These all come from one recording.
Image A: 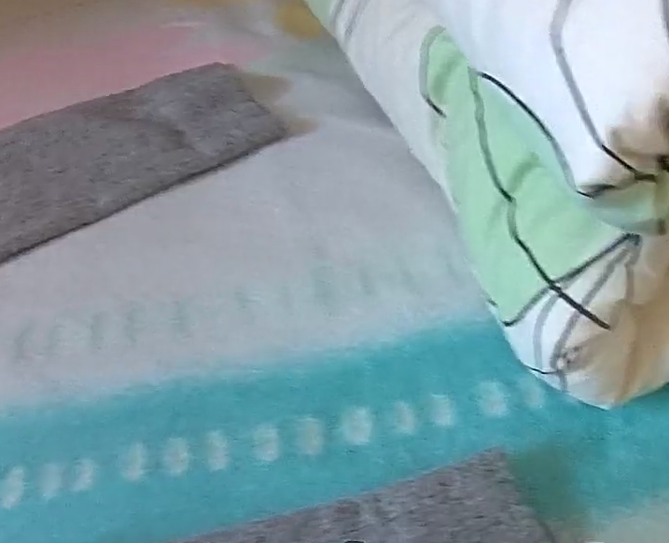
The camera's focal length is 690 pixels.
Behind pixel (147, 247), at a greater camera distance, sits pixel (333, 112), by 8.0 cm.
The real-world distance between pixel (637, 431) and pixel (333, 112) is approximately 22.0 cm.
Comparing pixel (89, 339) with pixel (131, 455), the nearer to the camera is pixel (131, 455).
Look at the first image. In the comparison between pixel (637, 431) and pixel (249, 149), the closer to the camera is pixel (637, 431).
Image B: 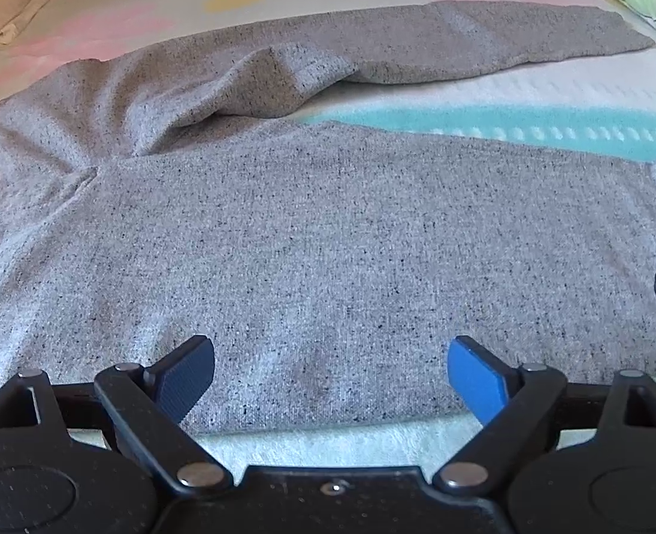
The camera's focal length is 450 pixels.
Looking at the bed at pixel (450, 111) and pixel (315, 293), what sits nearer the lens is pixel (315, 293).
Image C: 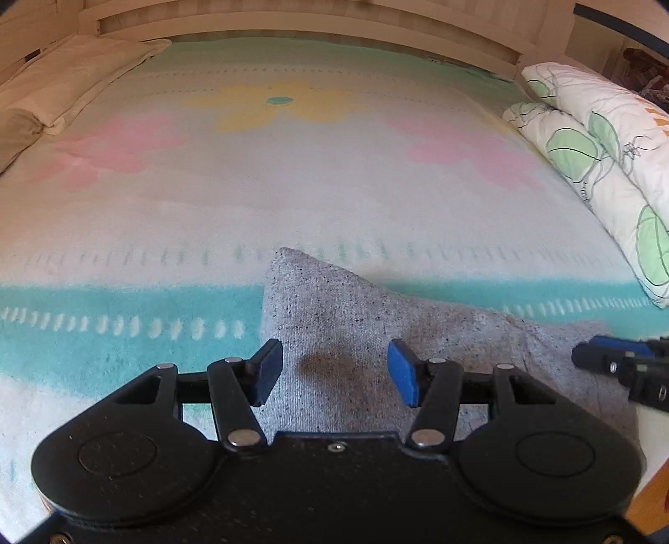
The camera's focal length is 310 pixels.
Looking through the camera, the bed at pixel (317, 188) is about 37.3 cm away.
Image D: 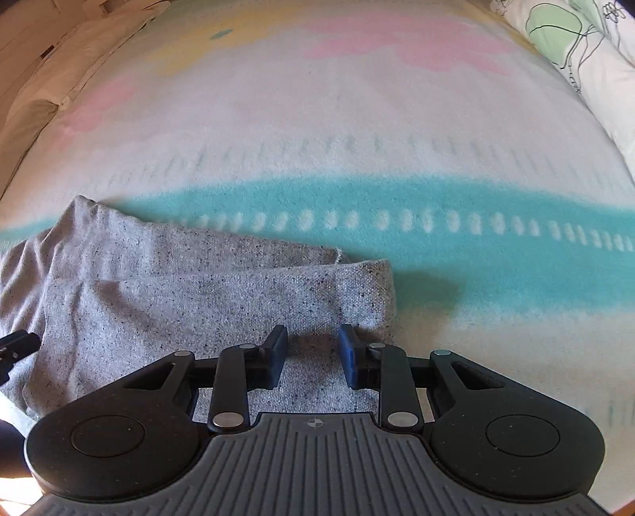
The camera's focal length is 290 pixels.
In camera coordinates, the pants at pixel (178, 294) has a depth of 17.1 cm.
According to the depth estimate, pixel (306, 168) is 25.7 cm from the camera.
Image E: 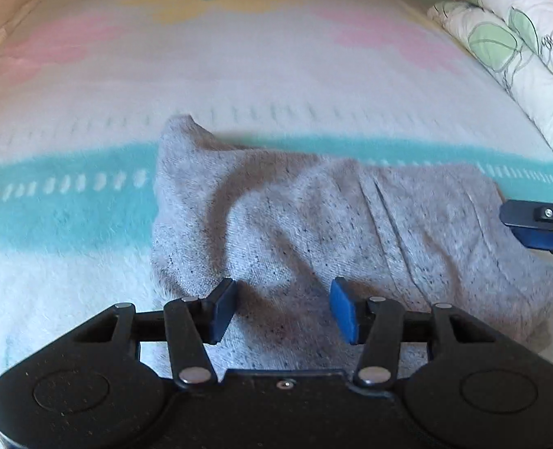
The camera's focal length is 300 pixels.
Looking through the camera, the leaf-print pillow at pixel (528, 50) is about 36.6 cm away.
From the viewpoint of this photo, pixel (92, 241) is 20.8 cm away.
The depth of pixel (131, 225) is 22.0 cm.
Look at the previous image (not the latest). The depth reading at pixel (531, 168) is 21.8 cm.
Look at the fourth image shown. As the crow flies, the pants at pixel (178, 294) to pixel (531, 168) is 30.8 cm.
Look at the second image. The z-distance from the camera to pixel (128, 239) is 23.8 cm.
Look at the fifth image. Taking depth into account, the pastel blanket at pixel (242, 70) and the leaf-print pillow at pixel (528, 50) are 53.6 cm apart.
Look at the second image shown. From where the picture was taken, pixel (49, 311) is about 20.7 cm away.
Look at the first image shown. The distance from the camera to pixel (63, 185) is 31.4 cm.
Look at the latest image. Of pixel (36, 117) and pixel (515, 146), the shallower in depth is pixel (36, 117).
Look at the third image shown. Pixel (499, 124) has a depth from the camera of 67.5 cm.
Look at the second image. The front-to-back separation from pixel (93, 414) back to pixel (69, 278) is 12.9 cm.
